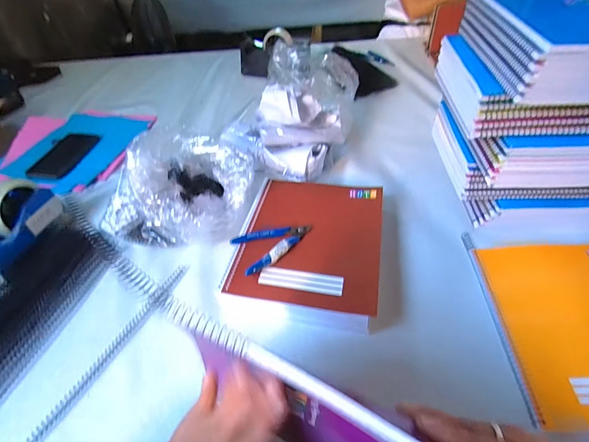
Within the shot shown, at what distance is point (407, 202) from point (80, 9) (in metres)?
2.051

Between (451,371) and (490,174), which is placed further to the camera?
(490,174)

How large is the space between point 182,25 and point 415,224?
2.115 m

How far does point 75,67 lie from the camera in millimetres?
1159

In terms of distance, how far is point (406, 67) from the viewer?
3.353 ft

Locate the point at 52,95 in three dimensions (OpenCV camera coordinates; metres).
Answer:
(-0.728, -0.376, 1.011)

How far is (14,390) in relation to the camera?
1.337 ft

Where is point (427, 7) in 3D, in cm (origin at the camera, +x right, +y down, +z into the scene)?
(41.0, -66.1, 108.5)

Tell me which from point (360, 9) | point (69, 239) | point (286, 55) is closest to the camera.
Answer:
point (69, 239)

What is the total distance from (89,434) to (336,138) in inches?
24.31

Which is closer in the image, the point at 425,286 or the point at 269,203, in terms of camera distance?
the point at 425,286

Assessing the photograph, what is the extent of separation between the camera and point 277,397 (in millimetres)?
245

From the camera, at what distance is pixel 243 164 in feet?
1.848

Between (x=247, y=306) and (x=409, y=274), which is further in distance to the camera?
(x=409, y=274)

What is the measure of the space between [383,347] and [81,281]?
452mm

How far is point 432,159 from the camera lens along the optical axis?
68.2cm

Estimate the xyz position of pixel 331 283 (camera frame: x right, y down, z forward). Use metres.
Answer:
(0.048, 0.083, 0.447)

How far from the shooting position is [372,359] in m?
0.422

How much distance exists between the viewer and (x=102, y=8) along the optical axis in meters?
1.971

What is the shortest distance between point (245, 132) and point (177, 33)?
1.846 m

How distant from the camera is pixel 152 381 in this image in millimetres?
406

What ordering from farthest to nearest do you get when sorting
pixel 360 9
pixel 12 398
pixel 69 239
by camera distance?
1. pixel 360 9
2. pixel 69 239
3. pixel 12 398
